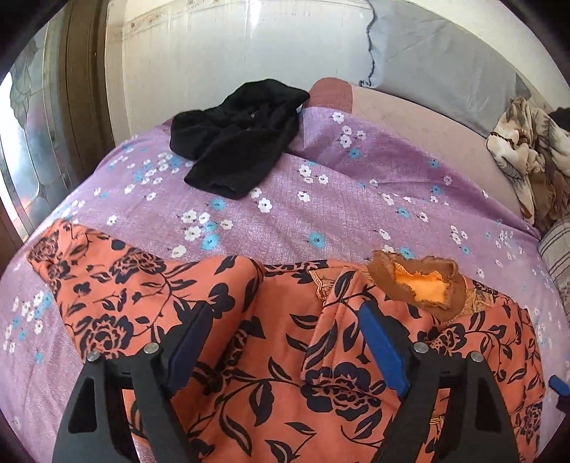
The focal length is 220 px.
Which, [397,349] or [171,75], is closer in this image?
[397,349]

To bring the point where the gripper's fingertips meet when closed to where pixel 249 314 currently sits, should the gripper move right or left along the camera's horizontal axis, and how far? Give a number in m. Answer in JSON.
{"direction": "left", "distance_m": 0.029}

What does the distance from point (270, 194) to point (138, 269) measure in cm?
22.7

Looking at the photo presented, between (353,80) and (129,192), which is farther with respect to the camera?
(353,80)

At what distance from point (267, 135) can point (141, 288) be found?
0.343 metres

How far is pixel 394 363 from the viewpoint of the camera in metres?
0.066

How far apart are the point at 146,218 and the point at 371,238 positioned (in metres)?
0.329

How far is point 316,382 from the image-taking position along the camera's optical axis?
142mm

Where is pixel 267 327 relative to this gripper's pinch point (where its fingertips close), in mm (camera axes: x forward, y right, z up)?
(50, -14, -37)

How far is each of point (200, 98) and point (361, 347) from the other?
2.832ft

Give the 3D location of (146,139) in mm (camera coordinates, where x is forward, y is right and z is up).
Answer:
(469, -382, 295)

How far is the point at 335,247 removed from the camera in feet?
0.886

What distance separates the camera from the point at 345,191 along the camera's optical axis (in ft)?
1.167

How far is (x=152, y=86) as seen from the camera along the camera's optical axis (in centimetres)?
58.7

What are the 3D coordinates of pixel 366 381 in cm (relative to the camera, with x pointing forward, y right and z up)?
(13.4, 6.2, -10.4)

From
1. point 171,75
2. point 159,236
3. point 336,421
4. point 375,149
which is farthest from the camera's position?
point 171,75

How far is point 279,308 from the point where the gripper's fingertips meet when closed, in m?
0.067

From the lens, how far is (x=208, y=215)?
289 mm

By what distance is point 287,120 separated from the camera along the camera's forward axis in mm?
412

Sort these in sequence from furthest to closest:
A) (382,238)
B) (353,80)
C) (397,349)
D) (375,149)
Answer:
(353,80) > (375,149) > (382,238) > (397,349)

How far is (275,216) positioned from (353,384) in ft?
0.770

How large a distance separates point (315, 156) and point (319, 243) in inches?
9.07

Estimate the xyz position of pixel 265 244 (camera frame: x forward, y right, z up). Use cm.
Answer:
(26.5, -2.2, 0.1)

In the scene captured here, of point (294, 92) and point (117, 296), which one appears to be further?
point (294, 92)

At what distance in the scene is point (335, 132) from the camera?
384mm

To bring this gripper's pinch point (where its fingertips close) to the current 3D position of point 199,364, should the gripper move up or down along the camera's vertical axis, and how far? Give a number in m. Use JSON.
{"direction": "down", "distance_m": 0.042}

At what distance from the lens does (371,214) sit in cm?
32.7
